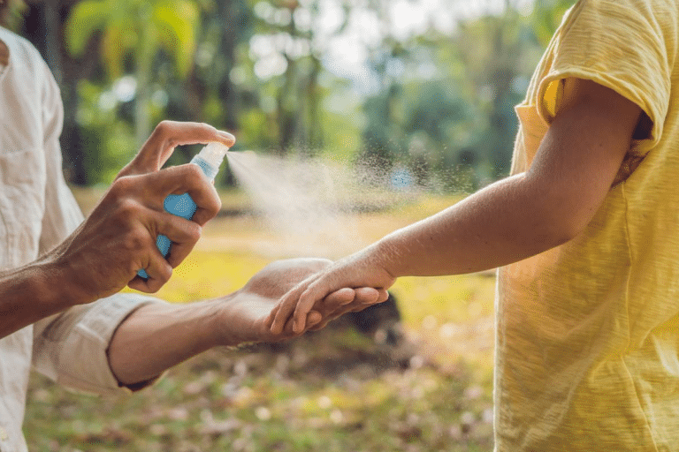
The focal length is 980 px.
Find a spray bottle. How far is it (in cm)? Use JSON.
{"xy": [185, 199], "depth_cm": 76.4}
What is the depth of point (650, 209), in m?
0.764
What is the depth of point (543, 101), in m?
0.752
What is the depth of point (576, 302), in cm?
79.1
